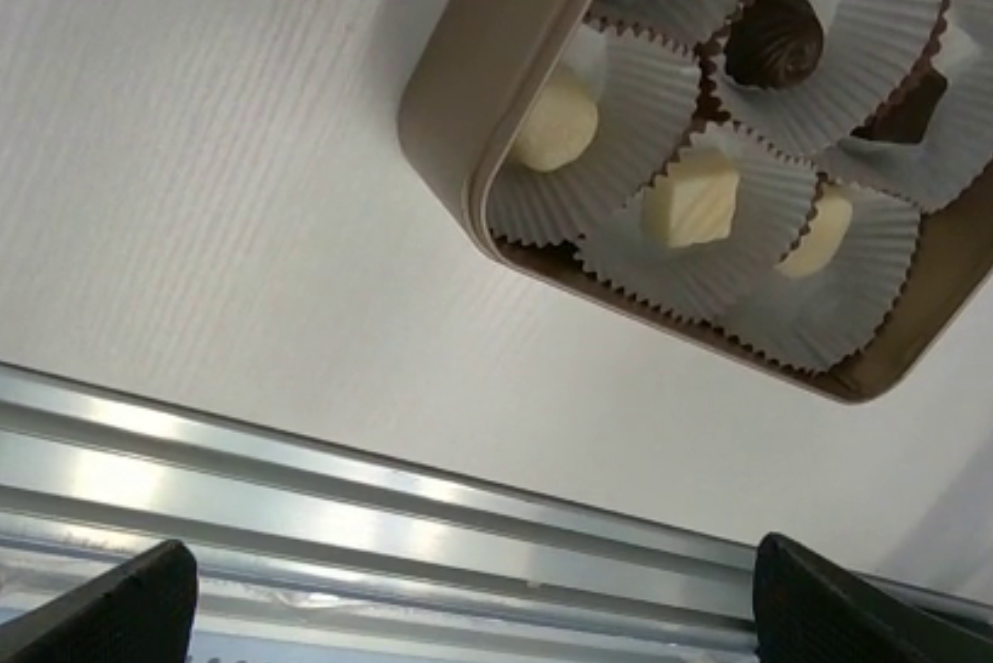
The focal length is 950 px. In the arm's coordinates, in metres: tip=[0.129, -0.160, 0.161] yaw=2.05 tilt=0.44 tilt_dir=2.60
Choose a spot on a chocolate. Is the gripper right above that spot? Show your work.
Chocolate: pixel (778, 37)
Going straight down, the gripper lands at: (261, 193)
Gap right in the picture ≈ 0.152 m
Gap up in the picture ≈ 0.032 m
Picture right, in the arm's axes = (cos(yaw), sin(yaw)) = (cos(2.05), sin(2.05)) = (-0.461, 0.887)
Picture up, in the arm's axes = (-sin(yaw), cos(yaw)) = (-0.887, -0.461)
Move = gap right × picture right + gap up × picture up = 0.152 × (-0.461, 0.887) + 0.032 × (-0.887, -0.461) = (-0.098, 0.120) m
Goal = tip + move = (0.129, -0.160) + (-0.098, 0.120) = (0.031, -0.040) m
Length of the move = √((-0.098)² + 0.120²) = 0.155 m
Lined up (within 0.02 m)? 0.155 ≥ 0.02, so no
